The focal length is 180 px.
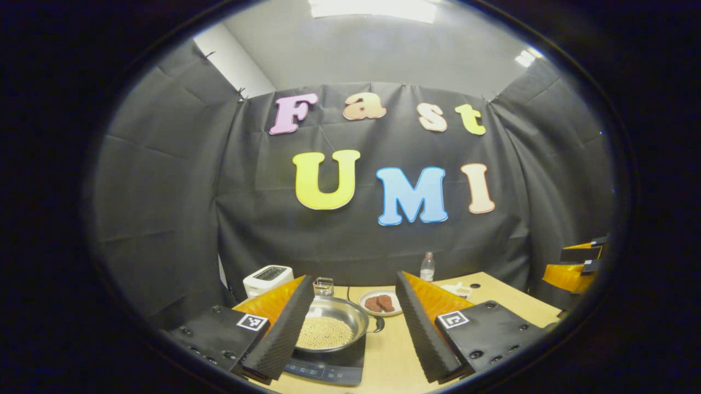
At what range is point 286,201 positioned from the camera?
0.880 metres

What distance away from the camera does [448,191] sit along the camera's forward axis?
86.3cm

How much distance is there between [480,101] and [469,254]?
1381 millimetres

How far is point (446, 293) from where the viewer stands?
0.091 m

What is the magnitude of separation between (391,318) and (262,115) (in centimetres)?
150.4

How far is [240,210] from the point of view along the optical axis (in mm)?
866

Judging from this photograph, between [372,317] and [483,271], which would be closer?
[372,317]

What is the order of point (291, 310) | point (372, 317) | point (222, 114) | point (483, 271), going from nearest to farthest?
1. point (291, 310)
2. point (372, 317)
3. point (483, 271)
4. point (222, 114)

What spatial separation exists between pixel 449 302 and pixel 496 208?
1110mm

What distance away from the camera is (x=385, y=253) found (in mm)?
851

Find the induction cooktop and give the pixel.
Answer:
(328,368)

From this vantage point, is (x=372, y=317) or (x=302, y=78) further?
(x=302, y=78)

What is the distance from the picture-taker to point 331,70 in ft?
6.389

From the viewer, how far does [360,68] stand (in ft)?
6.146

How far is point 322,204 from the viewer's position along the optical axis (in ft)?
2.876

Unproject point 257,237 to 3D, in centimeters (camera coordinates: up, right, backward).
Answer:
(-23.8, -51.9, -86.1)

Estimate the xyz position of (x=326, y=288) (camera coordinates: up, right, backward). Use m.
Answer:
(-0.441, -0.107, -0.674)

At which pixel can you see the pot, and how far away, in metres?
[331, 328], 0.397 metres

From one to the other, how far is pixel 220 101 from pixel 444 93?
1723 millimetres
